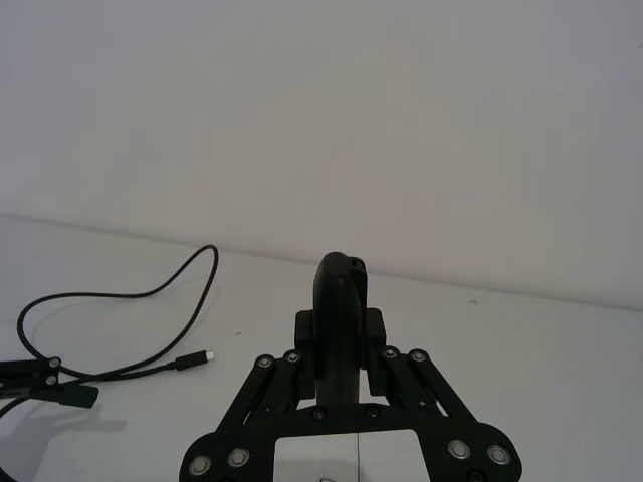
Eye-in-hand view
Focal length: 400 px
Estimate the camera's range to pixel column 208, row 125.
1) 0.466 m 2) 1.009 m
1
Pixel column 139, row 333 and pixel column 425, row 212: which of them is farther from the lens?
1) pixel column 139, row 333 2) pixel column 425, row 212
2
Does the gap between the lens and pixel column 586, row 84 exceed 0.55 m?
1) Yes 2) No
2
I need the actual distance from pixel column 510, row 122 to pixel column 586, row 84, not the on-screen one.
1) 0.109 m 2) 0.175 m 3) 0.043 m 4) 0.068 m
4
Give the depth of pixel column 510, row 122 relative to the camera.
1) 0.058 m 2) 0.393 m 3) 0.207 m 4) 0.109 m
2
